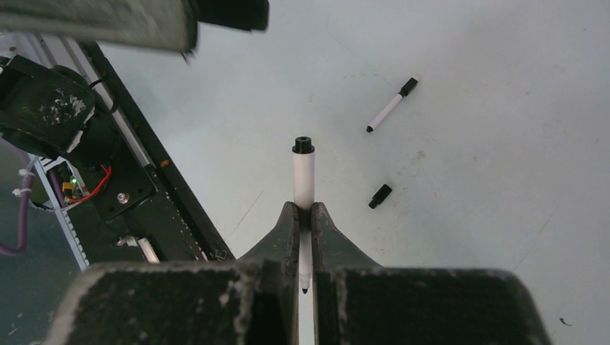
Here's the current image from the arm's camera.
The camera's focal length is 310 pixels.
1. Quick one: depth of the spot at pixel x=301, y=122? Give it in centimeters.
42.8
2. Give me the direct distance from the spot at pixel x=216, y=299 to the spot at pixel x=511, y=189. Give it in centimeters.
44.2
3. For the log: distance between the spot at pixel x=329, y=126 and the spot at pixel x=587, y=305? Give it in centimeters.
35.9
4. From the spot at pixel x=518, y=149, how far is the spot at pixel x=351, y=326? Give it in centimeters.
46.6
5. I need to know which is nearer the camera, the spot at pixel x=351, y=326 or the spot at pixel x=518, y=149.
spot at pixel x=351, y=326
6. More than 1 centimeter between the camera and the spot at pixel x=216, y=299? (yes/no)
yes
7. How far does the spot at pixel x=587, y=305 lie from the point of view of this shot? Give it in centimeters.
33.8
